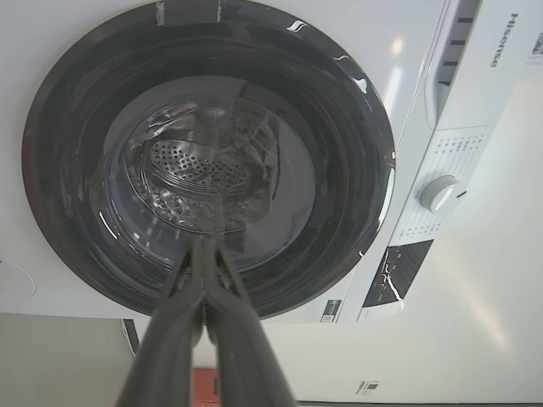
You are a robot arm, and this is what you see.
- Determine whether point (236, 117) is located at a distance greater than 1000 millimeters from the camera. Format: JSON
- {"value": false}
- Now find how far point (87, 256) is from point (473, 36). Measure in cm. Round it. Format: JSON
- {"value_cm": 65}
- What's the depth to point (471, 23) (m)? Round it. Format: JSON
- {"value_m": 0.50}
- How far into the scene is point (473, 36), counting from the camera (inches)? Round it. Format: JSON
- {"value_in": 20}
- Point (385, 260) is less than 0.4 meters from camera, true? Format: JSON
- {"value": false}
